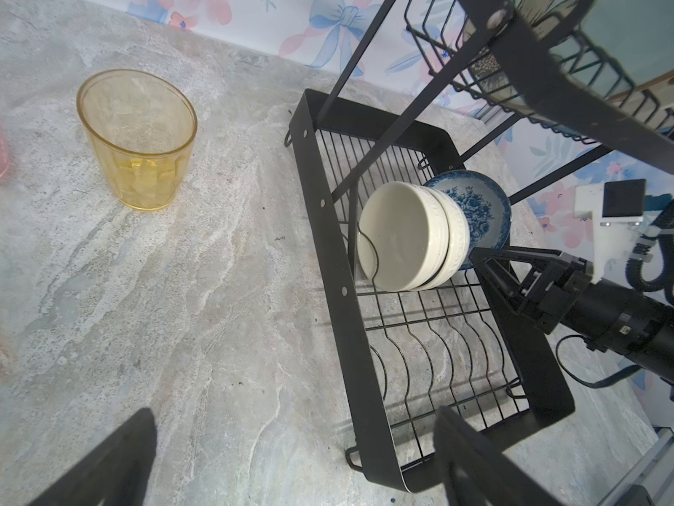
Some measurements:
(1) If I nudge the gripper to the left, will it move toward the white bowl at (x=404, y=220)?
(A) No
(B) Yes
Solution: A
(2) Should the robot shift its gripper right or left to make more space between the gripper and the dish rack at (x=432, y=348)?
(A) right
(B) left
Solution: B
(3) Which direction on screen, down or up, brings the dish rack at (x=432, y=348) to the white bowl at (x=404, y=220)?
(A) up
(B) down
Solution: A
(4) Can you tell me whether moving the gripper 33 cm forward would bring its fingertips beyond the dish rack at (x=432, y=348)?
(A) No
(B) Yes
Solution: B
